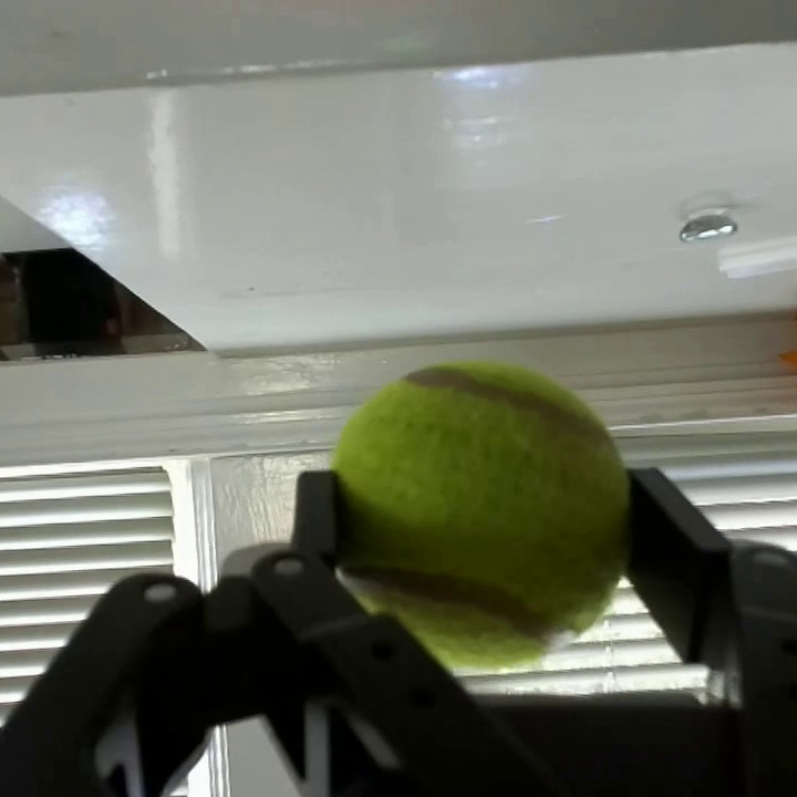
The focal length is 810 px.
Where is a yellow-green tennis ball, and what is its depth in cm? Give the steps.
Pixel: (484, 479)
Edge pixels: (474, 362), (492, 668)
Span in the image = sqrt((492 - 474)^2 + (668 - 362)^2) = 307 px
Physical span: about 5.7 cm
Depth = focal length * physical span / span in the image = 810 * 5.7 / 307 = 15.0 cm
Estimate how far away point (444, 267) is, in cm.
35.0
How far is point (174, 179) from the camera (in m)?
0.223
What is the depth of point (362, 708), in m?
0.086
